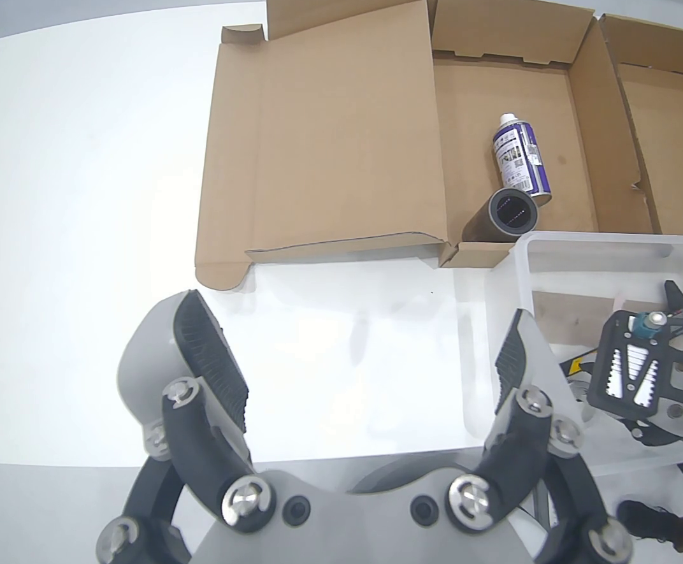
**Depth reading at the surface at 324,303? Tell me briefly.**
Looks like 33.8 cm.

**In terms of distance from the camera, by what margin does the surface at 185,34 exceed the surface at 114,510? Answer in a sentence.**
It's 13.1 cm deeper.

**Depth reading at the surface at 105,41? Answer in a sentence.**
The camera is 42.7 cm from the surface at 105,41.

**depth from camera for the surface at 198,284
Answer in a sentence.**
It's 34.6 cm away.

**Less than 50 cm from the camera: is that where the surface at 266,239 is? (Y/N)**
Y

